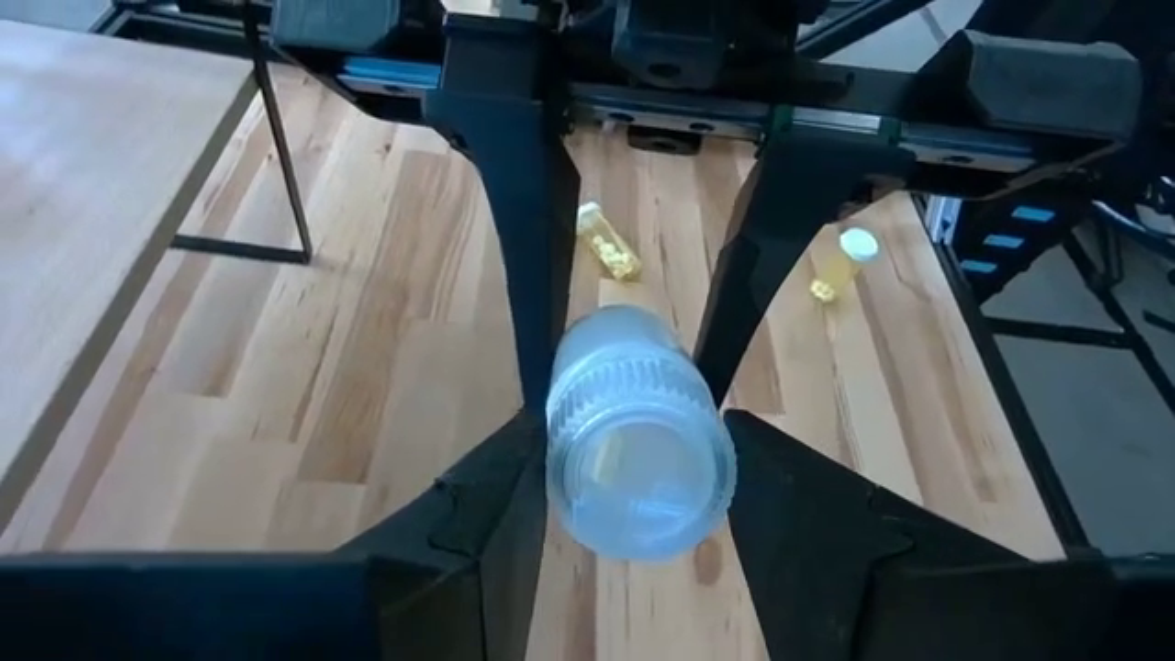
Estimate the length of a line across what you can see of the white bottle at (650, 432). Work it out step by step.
True size: about 2.8 cm
Endpoints: (549, 432), (727, 432)
Size in the image = 727 - 549 = 178 px
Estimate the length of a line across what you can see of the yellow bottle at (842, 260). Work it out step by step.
True size: about 6.6 cm
Endpoints: (812, 294), (869, 232)
Size in the image = sqrt((869 - 812)^2 + (294 - 232)^2) = 84 px
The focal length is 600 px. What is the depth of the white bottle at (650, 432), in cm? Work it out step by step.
Depth = focal length * true size / size in the image = 600 * 2.8 / 178 = 9.4 cm
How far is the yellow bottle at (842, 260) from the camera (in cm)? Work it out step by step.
Depth = focal length * true size / size in the image = 600 * 6.6 / 84 = 47.1 cm
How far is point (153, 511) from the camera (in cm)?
30.6
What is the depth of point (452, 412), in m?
0.370
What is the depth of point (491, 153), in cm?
14.1
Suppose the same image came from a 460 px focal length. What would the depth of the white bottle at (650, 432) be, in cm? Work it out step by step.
Depth = focal length * true size / size in the image = 460 * 2.8 / 178 = 7.2 cm
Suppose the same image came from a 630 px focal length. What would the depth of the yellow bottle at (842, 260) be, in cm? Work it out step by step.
Depth = focal length * true size / size in the image = 630 * 6.6 / 84 = 49.5 cm
